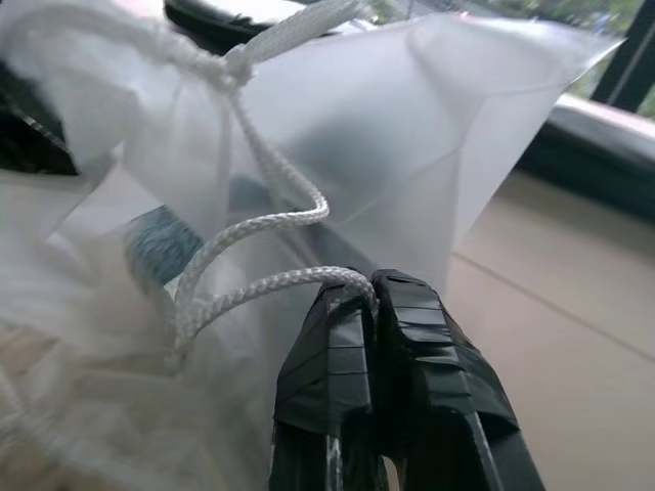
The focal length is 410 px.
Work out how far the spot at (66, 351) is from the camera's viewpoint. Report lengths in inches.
6.3
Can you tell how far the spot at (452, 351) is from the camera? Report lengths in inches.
2.5
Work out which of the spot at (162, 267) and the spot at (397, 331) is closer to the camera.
spot at (397, 331)
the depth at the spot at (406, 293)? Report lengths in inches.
3.0
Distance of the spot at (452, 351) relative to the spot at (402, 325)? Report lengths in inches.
0.3
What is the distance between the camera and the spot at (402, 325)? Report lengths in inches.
2.6
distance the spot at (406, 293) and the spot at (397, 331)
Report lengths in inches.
0.5
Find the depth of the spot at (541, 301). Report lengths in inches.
8.8
